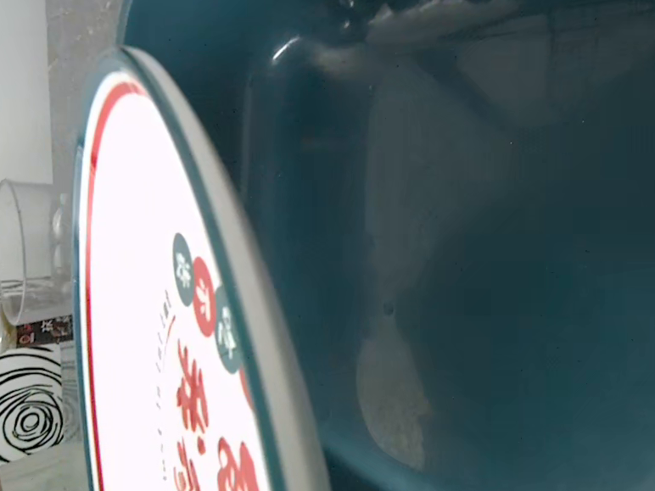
> What is the depth value of the point at 138,257?
18.3 cm
> For this image, determine the depth of the point at 2,113.
62.6 cm
> What's the z-distance of the point at 165,389 from the camera?
18.4 cm
> Out of the point at 573,83 and the point at 53,103, which is closer in?
the point at 573,83
> How far away from the viewer does the point at 360,160 sit?
23.0 cm
> How far away does the point at 16,429 sit from the point where this was shot?
65.1 cm
